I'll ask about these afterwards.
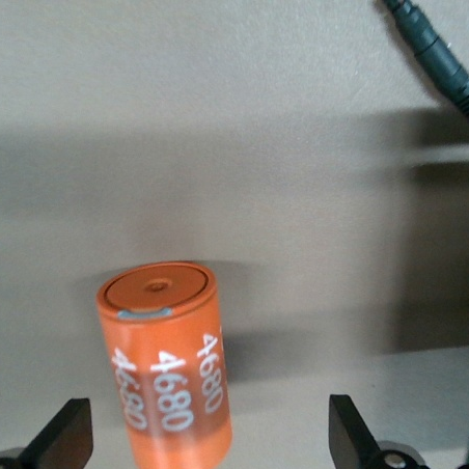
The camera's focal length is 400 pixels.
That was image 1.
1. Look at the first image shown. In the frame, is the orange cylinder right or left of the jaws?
Left.
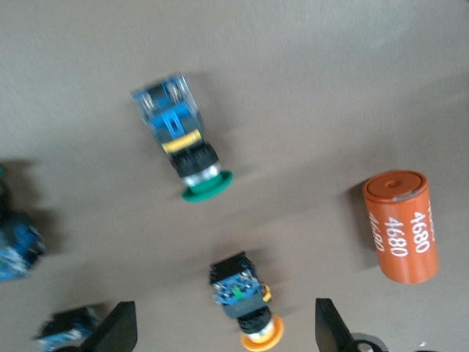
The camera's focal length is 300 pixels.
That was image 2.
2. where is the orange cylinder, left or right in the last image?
Right.
